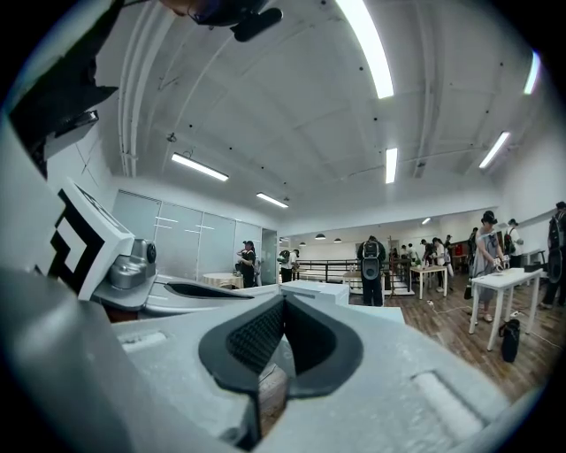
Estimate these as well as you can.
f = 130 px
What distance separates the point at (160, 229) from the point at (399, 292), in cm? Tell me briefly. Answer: The straight-line distance between the point at (160, 229) and the point at (399, 292) is 642.2 cm.
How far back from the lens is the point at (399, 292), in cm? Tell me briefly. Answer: Measured from the camera, the point at (399, 292) is 287.9 cm away.
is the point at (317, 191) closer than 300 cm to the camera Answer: nope
